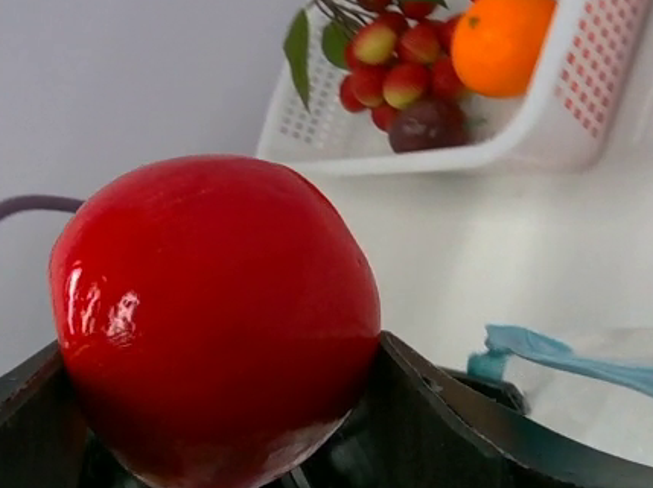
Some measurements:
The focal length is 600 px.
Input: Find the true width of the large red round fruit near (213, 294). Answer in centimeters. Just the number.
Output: 6.6
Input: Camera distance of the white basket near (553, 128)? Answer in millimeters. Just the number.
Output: 335
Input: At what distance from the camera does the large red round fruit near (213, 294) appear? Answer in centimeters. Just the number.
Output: 11.0
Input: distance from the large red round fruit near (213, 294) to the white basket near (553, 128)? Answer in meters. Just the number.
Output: 0.299
